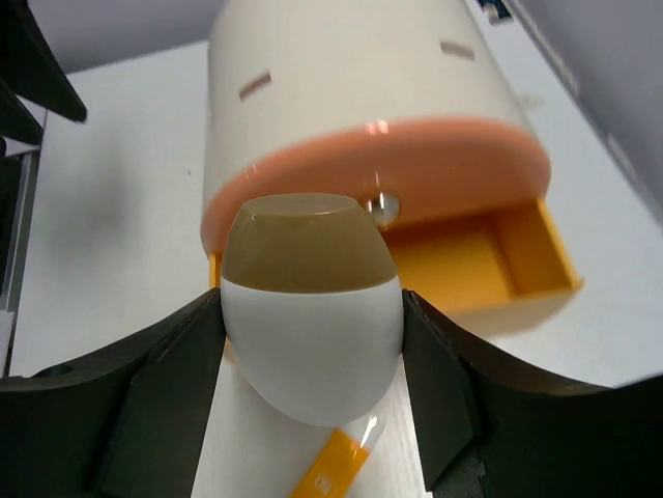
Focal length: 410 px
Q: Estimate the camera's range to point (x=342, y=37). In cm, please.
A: ~22.0 centimetres
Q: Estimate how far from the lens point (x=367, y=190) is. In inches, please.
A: ~8.6 inches
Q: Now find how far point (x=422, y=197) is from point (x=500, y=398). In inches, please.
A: ~7.0 inches
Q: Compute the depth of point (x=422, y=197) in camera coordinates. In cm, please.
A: ~23.0 centimetres
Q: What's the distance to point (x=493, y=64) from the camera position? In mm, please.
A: ~242 millimetres
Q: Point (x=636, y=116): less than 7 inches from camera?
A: No
